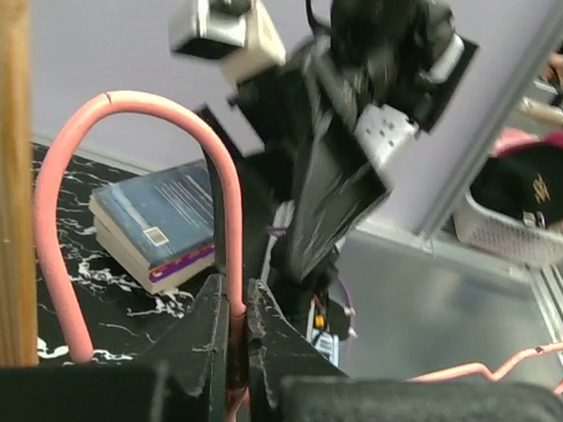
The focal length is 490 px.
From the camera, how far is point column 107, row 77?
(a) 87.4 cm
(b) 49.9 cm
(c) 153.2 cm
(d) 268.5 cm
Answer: (a)
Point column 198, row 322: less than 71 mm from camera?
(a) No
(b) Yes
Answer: (a)
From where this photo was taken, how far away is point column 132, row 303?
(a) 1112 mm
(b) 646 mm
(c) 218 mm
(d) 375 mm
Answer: (b)
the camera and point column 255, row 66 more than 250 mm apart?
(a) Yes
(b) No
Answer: (a)
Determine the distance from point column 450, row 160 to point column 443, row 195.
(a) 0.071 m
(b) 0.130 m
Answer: (a)
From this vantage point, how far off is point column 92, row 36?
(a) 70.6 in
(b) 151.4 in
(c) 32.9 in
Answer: (c)
